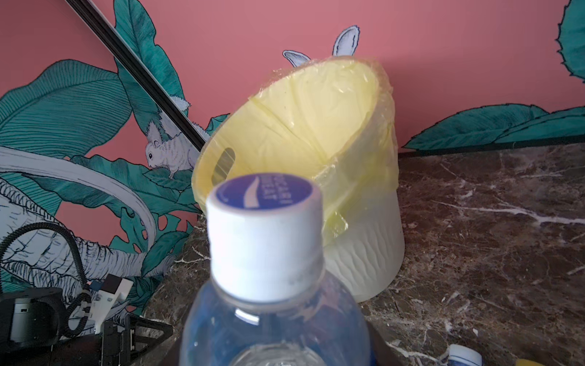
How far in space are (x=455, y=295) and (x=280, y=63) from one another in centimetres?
52.6

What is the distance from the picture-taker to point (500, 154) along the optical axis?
490 mm

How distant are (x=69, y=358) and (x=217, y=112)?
622 mm

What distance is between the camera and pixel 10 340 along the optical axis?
26.7 cm

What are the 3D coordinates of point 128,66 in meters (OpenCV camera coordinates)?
(-0.472, -0.310, 0.683)

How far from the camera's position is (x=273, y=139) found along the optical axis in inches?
17.71

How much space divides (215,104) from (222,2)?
272 mm

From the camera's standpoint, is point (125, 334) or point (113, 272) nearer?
point (125, 334)

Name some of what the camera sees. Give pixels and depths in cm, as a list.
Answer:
- bin (366,253): 33.7 cm

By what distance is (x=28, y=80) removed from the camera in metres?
0.516

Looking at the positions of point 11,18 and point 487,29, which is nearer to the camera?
point 487,29

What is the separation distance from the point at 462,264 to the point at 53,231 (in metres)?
0.837

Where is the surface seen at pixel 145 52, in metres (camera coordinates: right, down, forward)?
(-0.417, -0.342, 0.674)

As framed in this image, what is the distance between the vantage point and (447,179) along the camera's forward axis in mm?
507

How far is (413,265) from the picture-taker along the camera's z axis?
0.433 m

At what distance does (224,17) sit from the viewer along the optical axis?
1.751 feet

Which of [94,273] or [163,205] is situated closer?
[94,273]

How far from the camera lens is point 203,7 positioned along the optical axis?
0.533 meters
